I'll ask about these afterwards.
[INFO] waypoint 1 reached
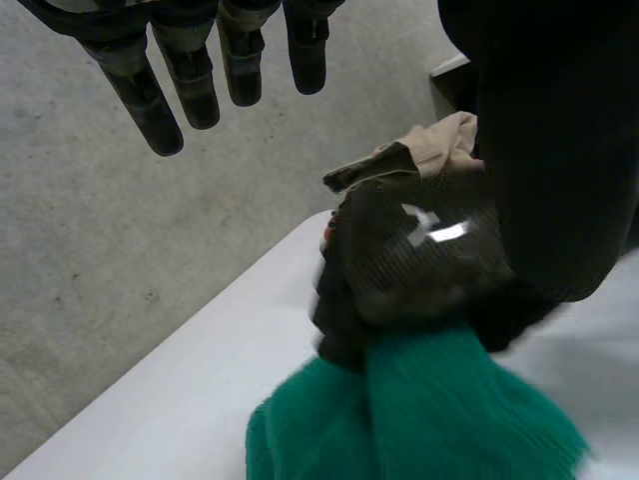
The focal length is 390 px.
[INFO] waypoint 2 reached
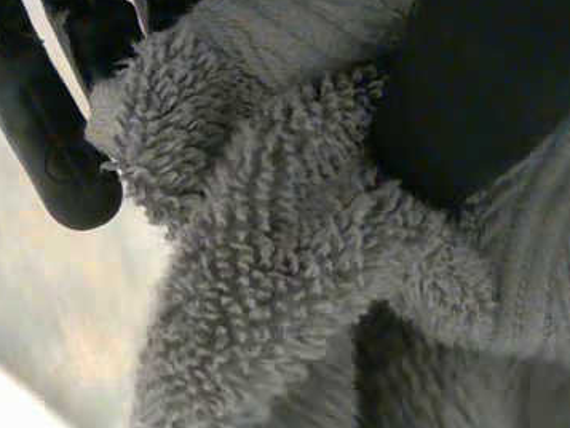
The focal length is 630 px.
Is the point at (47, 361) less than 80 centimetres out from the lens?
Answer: yes
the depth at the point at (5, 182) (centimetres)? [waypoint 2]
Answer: 45.3
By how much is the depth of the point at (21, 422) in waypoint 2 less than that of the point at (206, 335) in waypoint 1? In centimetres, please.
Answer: 15.3
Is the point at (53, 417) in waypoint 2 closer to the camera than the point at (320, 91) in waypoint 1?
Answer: yes
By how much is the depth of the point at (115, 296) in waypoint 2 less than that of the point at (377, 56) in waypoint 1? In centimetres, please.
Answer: 84.1
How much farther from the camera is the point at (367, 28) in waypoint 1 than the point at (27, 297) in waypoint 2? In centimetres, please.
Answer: 82.4
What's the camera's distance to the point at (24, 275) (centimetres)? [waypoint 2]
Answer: 45.8
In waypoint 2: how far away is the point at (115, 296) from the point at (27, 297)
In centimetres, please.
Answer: 6.5
